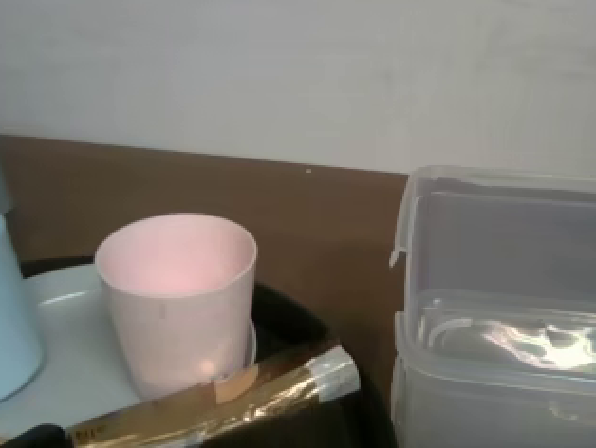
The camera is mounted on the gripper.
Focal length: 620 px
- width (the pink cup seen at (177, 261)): 6.9 cm
